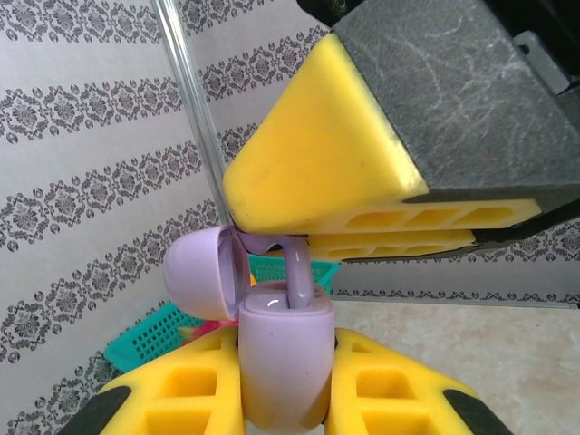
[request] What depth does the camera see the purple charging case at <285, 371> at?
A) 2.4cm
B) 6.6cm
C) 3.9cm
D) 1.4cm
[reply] B
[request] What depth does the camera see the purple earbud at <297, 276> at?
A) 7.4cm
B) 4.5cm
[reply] A
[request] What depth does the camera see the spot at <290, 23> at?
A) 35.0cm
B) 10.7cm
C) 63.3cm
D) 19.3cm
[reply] C
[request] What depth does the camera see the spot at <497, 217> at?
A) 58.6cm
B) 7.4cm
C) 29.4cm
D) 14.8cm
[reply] B
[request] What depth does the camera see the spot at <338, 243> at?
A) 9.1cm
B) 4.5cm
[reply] A
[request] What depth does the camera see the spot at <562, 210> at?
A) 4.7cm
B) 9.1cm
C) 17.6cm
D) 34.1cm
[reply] B
